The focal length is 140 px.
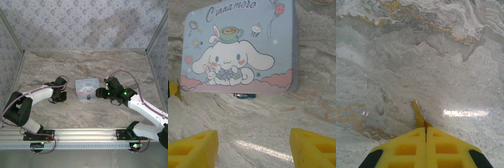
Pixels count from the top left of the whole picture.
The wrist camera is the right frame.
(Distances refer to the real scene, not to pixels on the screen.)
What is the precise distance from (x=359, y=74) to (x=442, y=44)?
0.053 m

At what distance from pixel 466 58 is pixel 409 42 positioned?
3.7 centimetres

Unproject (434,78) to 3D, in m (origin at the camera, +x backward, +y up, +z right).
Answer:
(-0.087, 0.004, 0.009)

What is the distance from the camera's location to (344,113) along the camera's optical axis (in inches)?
3.50

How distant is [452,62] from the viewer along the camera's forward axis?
0.279ft

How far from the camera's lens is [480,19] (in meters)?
0.079

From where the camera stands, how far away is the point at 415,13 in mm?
75

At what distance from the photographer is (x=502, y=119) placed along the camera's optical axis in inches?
3.98

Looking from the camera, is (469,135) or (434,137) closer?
(434,137)

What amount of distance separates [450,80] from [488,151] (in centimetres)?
7.1

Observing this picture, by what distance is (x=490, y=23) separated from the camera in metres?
0.080

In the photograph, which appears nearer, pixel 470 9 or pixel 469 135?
pixel 470 9

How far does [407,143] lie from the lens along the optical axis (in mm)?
69

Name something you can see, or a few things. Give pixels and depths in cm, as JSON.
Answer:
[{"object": "brass key", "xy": [416, 113], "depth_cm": 9.3}]

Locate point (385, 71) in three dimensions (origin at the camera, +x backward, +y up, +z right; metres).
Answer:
(-0.083, 0.007, -0.021)

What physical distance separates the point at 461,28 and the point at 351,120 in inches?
3.56

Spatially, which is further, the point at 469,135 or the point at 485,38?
the point at 469,135

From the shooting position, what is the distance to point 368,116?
91 millimetres
